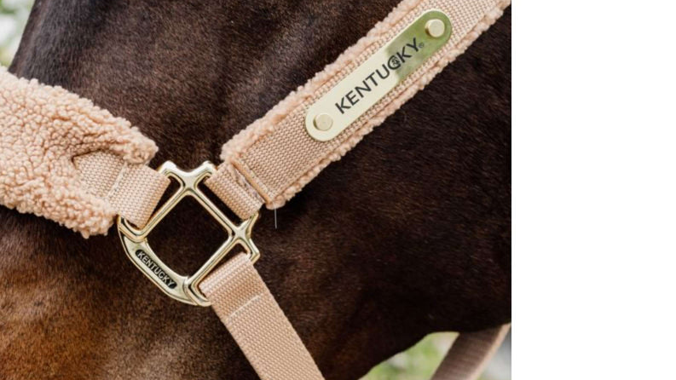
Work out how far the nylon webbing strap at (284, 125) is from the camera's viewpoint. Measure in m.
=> Depth: 0.668 m.
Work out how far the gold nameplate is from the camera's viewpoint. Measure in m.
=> Depth: 0.670 m.
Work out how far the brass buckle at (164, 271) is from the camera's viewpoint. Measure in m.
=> Depth: 0.675 m.
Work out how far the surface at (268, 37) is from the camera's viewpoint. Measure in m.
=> Depth: 0.671 m.
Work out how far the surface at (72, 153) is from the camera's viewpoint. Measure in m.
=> Depth: 0.672 m.
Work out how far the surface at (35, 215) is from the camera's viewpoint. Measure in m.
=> Depth: 0.680 m.
